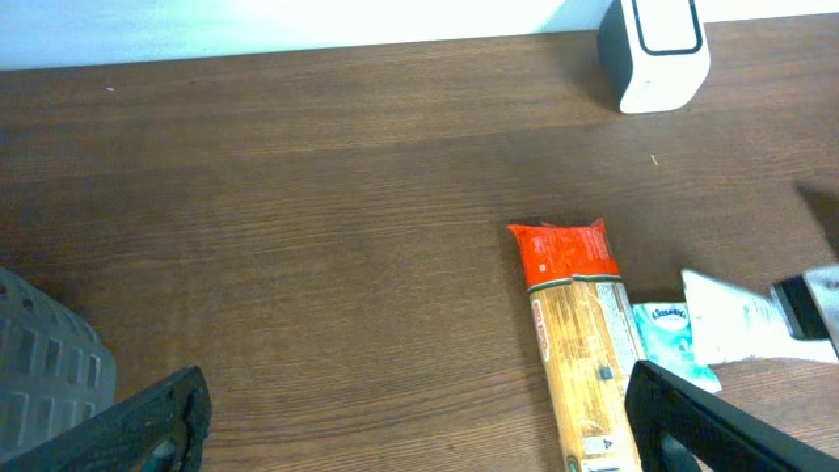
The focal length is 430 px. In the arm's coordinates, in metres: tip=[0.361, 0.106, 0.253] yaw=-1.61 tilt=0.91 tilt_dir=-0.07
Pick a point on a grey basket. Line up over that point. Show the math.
Grey basket: at (57, 361)
Going straight down, the gripper lands at: (401, 429)
Gap right in the picture ≈ -0.207 m
Gap up in the picture ≈ 0.030 m
Picture right, in the arm's axes = (cos(yaw), sin(yaw)) = (cos(-1.61), sin(-1.61)) = (-0.039, -0.999)
Picture up, in the arm's axes = (-sin(yaw), cos(yaw)) = (0.999, -0.039)
Move = gap right × picture right + gap up × picture up = -0.207 × (-0.039, -0.999) + 0.030 × (0.999, -0.039) = (0.038, 0.206) m
Target = tip + move = (0.361, 0.106) + (0.038, 0.206) = (0.399, 0.312) m
Length of the move = √(0.038² + 0.206²) = 0.209 m
Lined up already (within 0.02 m)? 0.209 ≥ 0.02, so no
